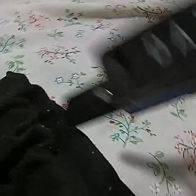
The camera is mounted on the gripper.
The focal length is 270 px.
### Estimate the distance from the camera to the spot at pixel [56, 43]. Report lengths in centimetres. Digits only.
34.5

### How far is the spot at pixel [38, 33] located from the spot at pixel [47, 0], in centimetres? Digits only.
9.6

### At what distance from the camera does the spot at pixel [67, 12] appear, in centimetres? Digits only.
39.9

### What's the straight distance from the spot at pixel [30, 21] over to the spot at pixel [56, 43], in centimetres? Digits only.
6.5

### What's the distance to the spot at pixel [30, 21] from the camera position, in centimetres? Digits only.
37.0

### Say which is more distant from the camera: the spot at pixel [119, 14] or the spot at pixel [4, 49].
spot at pixel [119, 14]

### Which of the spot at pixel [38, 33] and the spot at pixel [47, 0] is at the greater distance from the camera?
spot at pixel [47, 0]

